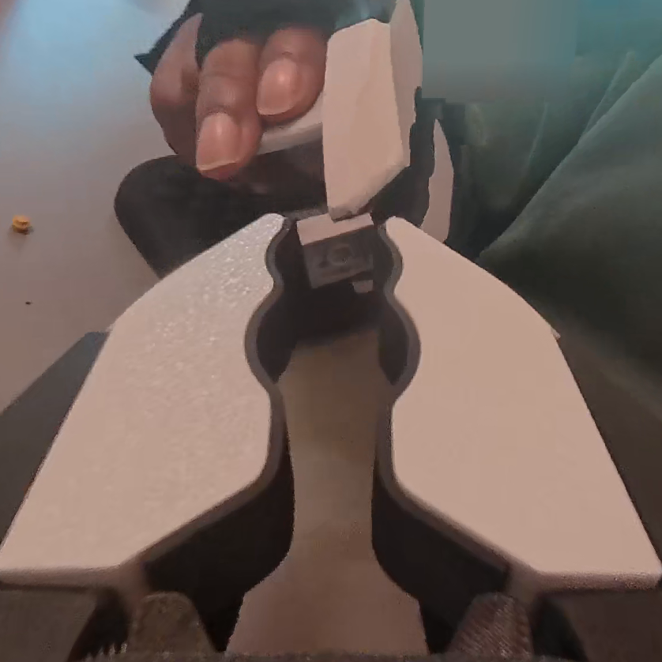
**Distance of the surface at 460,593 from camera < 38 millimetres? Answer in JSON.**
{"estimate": false}

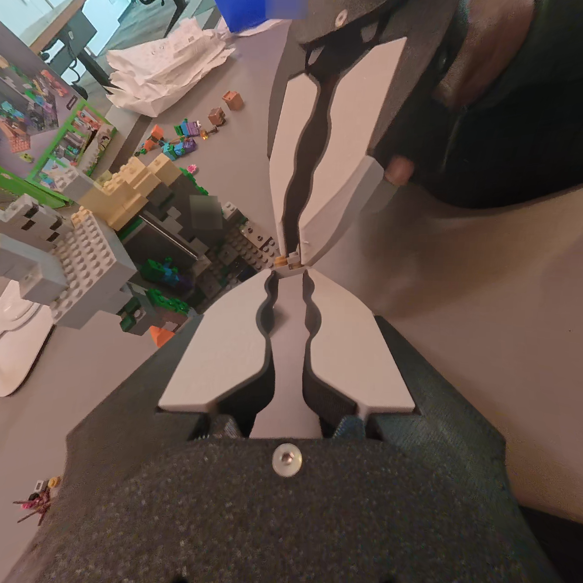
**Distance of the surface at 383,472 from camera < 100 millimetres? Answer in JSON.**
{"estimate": true}

